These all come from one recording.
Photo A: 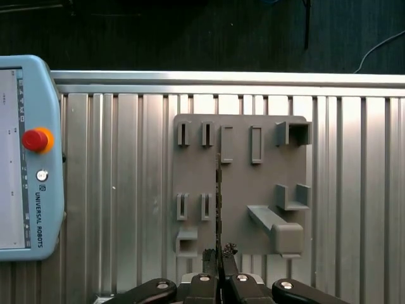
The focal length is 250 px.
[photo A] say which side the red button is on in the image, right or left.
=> Left
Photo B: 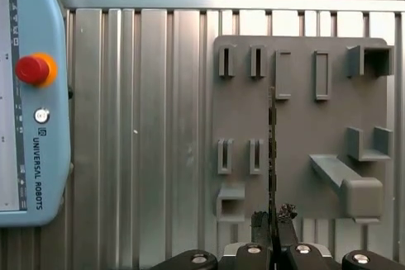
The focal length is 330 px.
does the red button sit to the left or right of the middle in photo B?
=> Left
